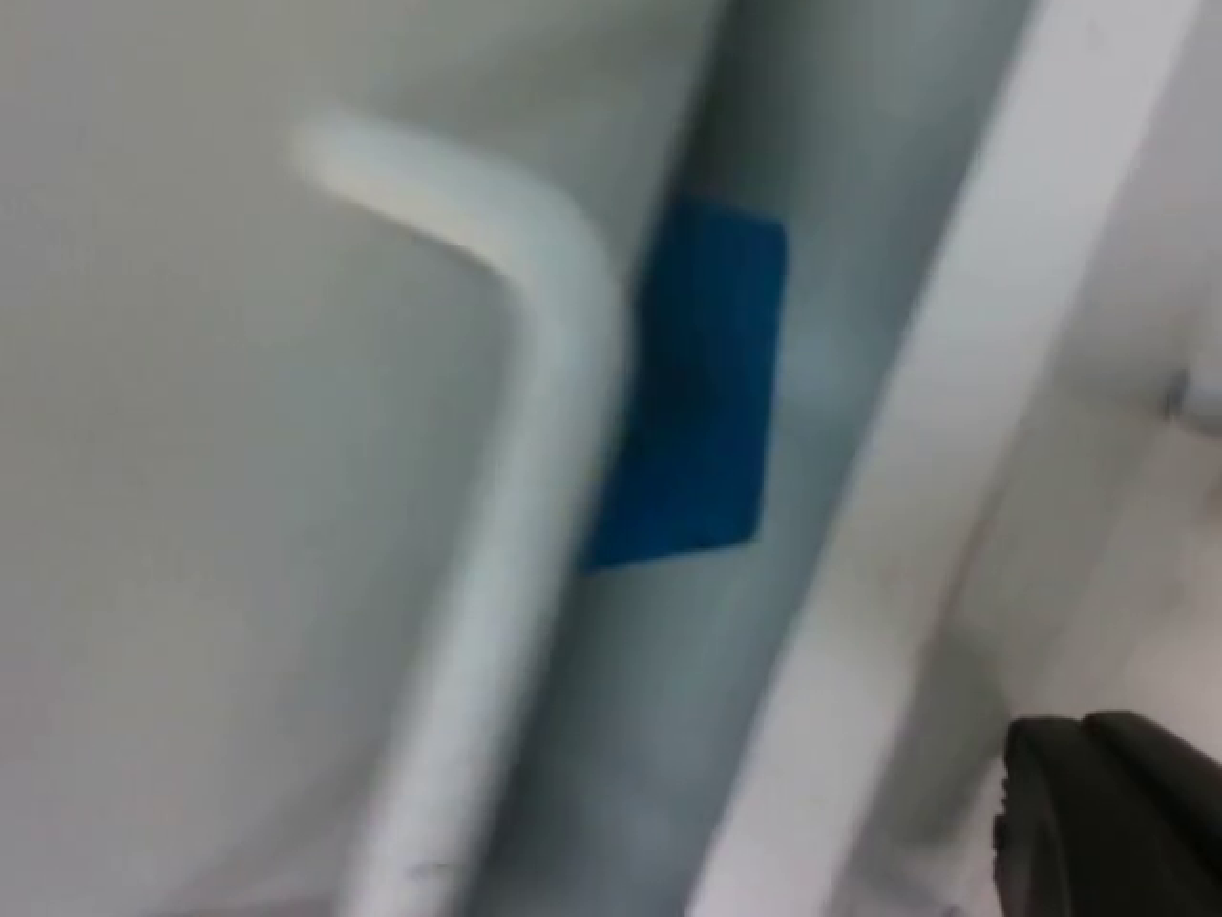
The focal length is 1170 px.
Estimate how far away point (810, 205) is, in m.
0.17
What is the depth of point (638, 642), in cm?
19.6
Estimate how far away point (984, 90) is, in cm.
16.0
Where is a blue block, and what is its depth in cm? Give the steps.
Position in the image: (697, 383)
Edges: (667, 557), (743, 210)
Apparent size = sqrt((743 - 667)**2 + (557 - 210)**2) = 355 px
True size ~ 5.5 cm
Distance = focal length * true size / apparent size = 1170 * 5.5 / 355 = 18.1 cm
